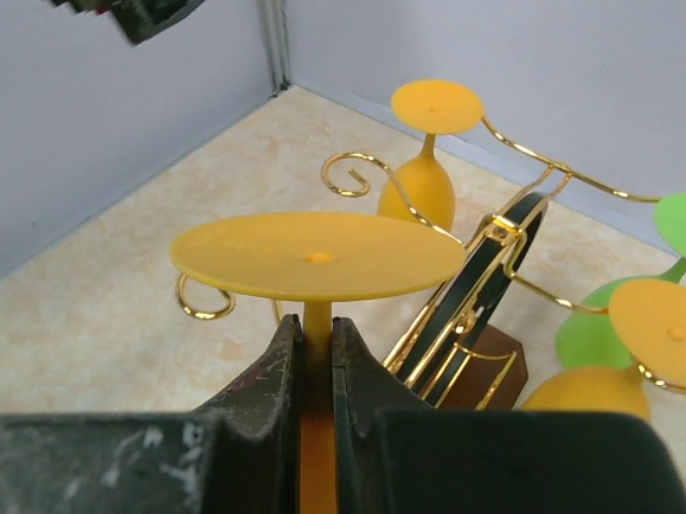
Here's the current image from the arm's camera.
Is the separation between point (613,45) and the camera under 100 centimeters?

Yes

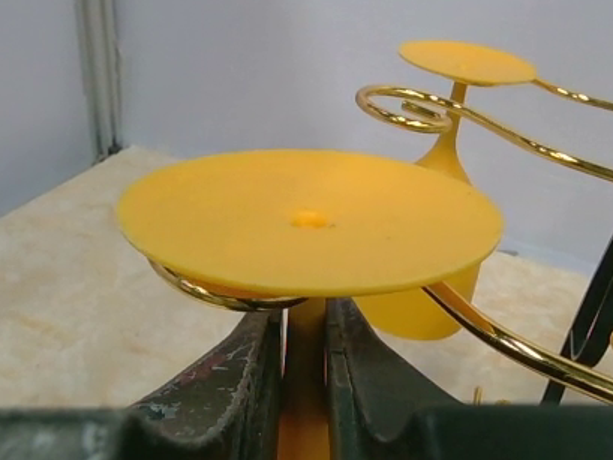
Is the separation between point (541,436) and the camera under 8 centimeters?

Yes

